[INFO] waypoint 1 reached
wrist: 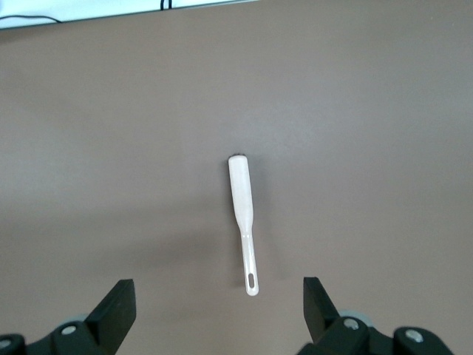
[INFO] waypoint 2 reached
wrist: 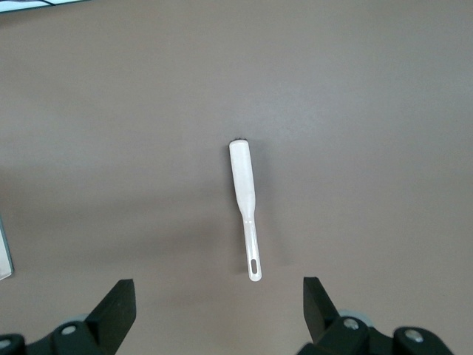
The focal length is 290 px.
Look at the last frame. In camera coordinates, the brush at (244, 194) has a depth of 56.7 centimeters.
